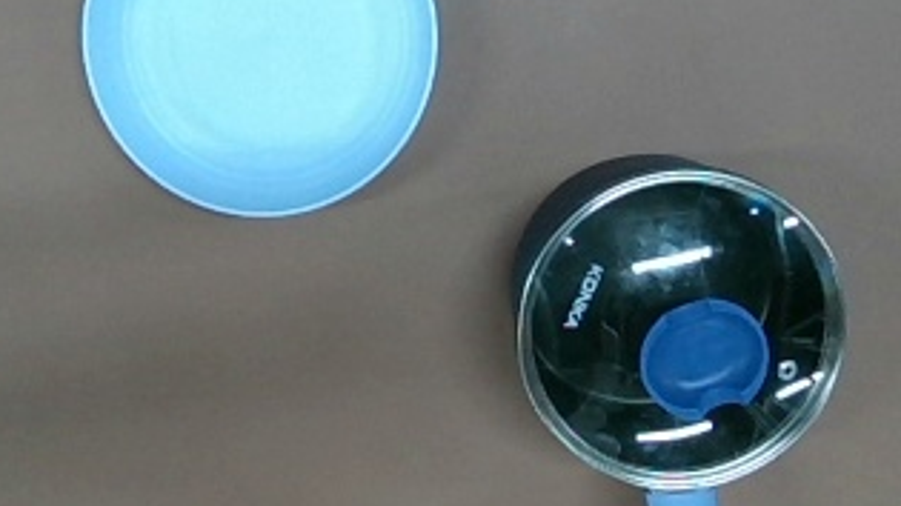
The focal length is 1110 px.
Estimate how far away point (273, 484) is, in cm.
68.1
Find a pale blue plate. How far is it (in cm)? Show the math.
Pixel: (261, 10)
Edge pixels: (84, 37), (436, 37)
Size in pixels = 436 − 84 = 352 px
Actual size ≈ 19.8 cm
Distance from the camera = focal length × actual size ÷ size in pixels = 1110 × 19.8 ÷ 352 = 62.4 cm
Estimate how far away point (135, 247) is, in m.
0.661
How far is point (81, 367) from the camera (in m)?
0.671
